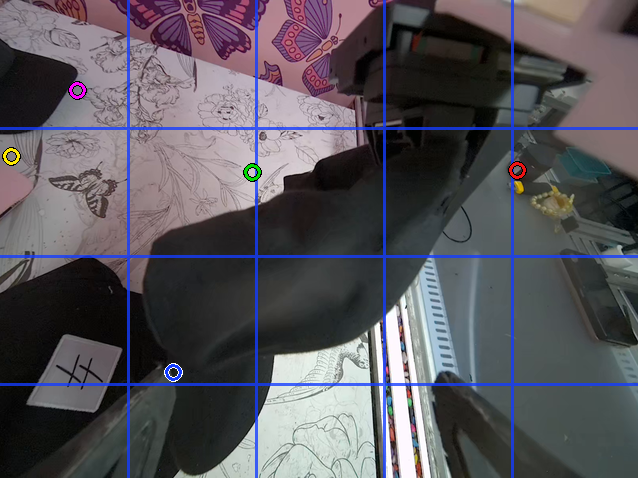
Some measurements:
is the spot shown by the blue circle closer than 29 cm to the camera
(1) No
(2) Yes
(2)
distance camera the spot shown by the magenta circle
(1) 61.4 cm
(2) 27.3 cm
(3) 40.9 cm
(3)
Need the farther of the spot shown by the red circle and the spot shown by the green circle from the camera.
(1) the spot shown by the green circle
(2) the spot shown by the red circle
(2)
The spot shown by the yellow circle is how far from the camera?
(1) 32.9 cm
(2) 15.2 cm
(1)
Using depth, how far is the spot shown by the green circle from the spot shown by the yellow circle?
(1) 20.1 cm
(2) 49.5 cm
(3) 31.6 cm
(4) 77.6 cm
(3)
